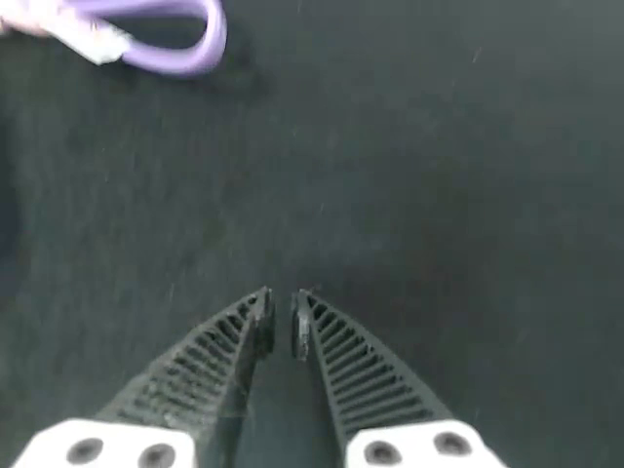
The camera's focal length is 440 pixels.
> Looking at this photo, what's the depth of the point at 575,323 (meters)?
0.187
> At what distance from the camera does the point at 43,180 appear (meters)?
0.179
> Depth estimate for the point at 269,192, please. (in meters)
0.188
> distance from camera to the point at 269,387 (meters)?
0.161
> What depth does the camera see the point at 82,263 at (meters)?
0.170
